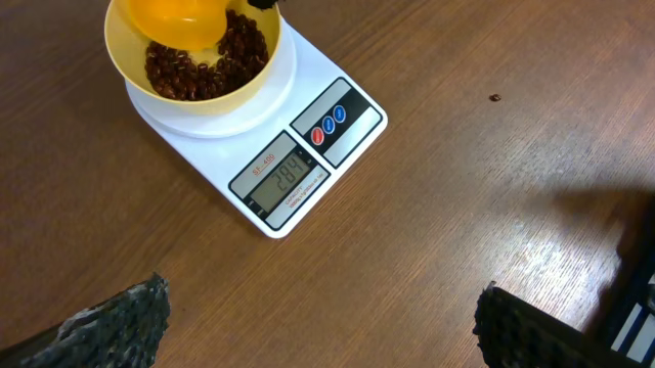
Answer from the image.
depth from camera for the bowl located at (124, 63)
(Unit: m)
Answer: 0.219 m
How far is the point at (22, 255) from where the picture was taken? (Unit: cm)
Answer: 26.2 cm
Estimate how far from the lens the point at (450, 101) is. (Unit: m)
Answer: 0.332 m
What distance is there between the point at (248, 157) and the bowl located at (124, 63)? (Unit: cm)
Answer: 10.7 cm
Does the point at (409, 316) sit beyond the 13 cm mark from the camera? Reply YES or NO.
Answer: YES
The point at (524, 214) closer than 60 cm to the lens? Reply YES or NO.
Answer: YES
